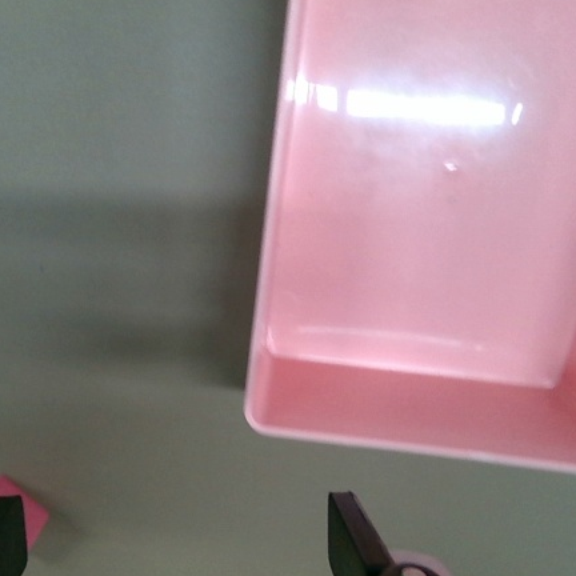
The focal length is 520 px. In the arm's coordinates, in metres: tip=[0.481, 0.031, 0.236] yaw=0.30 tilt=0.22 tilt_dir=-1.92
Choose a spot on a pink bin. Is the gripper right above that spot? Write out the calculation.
Pink bin: at (446, 307)
Spot straight below the gripper: (235, 302)
Gap right in the image ~ 0.151 m
Gap up in the image ~ -0.002 m
Image right, in the arm's axes = (cos(yaw), sin(yaw)) = (cos(0.30), sin(0.30)) = (0.955, 0.296)
Image up, in the arm's axes = (-sin(yaw), cos(yaw)) = (-0.296, 0.955)
Move = gap right * image right + gap up * image up = 0.151 * (0.955, 0.296) + (-0.002) * (-0.296, 0.955) = (0.145, 0.043) m
New position = tip + move = (0.481, 0.031) + (0.145, 0.043) = (0.626, 0.074) m
Length of the move = sqrt(0.145**2 + 0.043**2) = 0.151 m
Lined up (within 0.02 m)? 0.151 >= 0.02, so no
